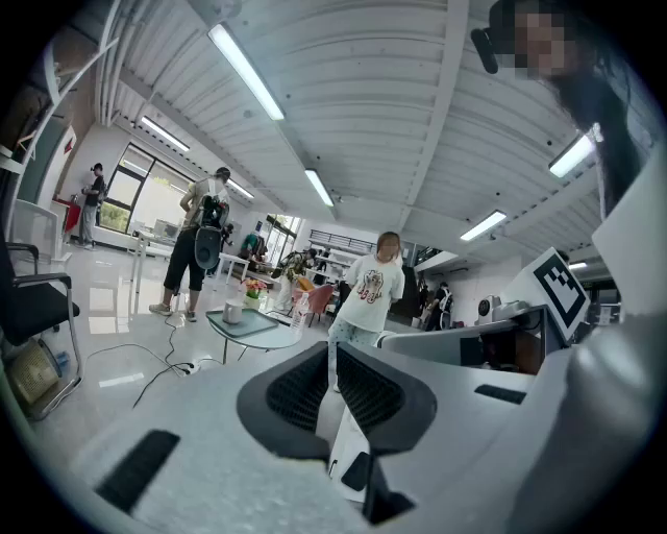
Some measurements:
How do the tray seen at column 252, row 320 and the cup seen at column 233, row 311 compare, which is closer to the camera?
cup

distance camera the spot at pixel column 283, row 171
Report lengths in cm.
303.3

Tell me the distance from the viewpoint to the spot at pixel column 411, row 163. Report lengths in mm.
1910

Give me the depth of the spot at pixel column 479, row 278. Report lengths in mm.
3756

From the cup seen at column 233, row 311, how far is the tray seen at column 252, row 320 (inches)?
6.5

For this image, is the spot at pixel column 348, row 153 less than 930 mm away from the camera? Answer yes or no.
no

